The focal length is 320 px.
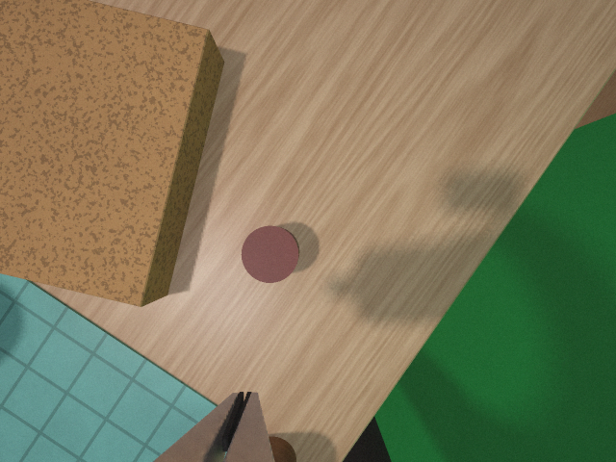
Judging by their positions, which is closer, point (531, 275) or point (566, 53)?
point (566, 53)

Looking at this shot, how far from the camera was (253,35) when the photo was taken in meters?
0.245

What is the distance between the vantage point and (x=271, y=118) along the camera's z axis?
24.4 centimetres

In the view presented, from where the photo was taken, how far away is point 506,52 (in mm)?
246

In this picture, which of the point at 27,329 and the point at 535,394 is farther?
the point at 535,394

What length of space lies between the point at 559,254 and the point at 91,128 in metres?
0.818

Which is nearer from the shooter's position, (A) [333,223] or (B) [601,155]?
(A) [333,223]

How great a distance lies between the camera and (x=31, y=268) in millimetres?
202

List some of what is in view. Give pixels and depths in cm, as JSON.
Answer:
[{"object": "cylinder", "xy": [269, 254], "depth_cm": 21.0}, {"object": "box", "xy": [99, 143], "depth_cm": 20.3}]

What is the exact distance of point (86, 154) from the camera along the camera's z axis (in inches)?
7.98

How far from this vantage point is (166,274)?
231mm

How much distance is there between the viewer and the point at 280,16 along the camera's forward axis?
0.245 metres

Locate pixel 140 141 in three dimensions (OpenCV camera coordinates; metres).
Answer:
(-0.107, -0.057, 0.203)

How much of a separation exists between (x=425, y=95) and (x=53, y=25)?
0.258m

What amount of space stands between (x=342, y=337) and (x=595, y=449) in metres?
0.424

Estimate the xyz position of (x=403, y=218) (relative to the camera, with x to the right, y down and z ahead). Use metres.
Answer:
(0.073, -0.010, 0.244)

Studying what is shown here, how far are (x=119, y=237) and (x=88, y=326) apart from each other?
90 mm

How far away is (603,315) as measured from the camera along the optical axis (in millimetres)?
504
